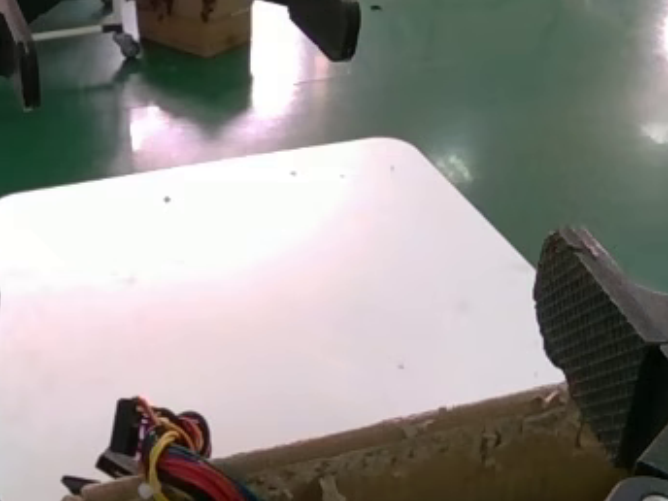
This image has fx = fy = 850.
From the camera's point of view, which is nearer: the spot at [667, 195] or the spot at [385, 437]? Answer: the spot at [385, 437]
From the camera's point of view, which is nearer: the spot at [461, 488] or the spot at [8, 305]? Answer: the spot at [461, 488]
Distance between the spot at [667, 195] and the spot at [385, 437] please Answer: 174.9 cm
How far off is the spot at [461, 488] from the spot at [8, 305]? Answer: 55.9 cm
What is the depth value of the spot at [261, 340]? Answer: 80.6 cm
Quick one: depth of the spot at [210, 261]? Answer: 90.1 cm
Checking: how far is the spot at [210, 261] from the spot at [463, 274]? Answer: 26.4 cm
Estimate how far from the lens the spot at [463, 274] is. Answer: 91.2 cm
